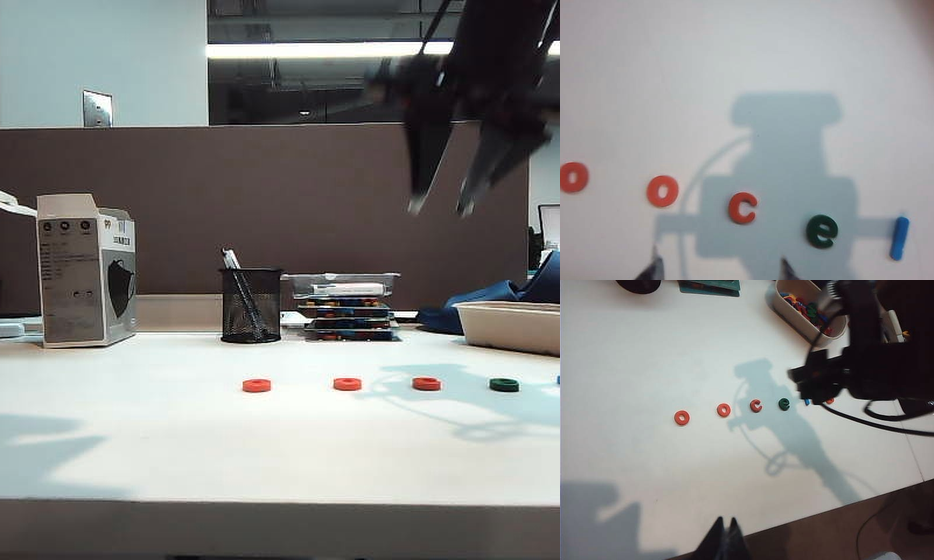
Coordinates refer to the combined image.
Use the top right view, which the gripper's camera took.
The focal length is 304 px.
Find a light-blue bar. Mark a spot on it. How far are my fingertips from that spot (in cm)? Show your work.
Where the fingertips would meet: pixel (721, 265), depth ≈ 9.6 cm
Light-blue bar: pixel (899, 238), depth ≈ 22.9 cm
Forward = object depth − fingertip depth = 22.9 − 9.6 = 13.3 cm
Right of the fingertips ≈ 12.1 cm
Down from the fingertips ≈ 3.1 cm
Total distance = √(forward² + right² + down²) = √(13.3² + 12.1² + 3.1²) = 18.2 cm
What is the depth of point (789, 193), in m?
0.24
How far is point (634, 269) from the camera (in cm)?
24.1
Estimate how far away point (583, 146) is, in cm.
25.5
